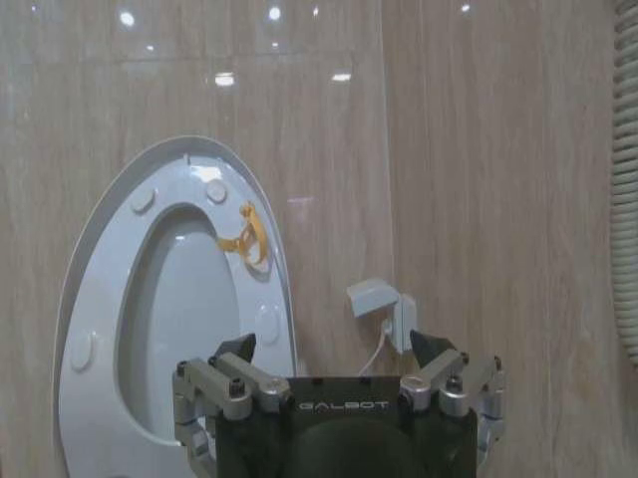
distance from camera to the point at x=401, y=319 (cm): 76.0
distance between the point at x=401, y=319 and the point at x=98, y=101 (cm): 84.8
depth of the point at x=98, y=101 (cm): 80.7
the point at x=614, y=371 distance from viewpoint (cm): 29.9
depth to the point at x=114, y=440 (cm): 49.9
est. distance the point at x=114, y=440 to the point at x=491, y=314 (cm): 59.4
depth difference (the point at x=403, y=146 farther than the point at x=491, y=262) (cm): 31.8
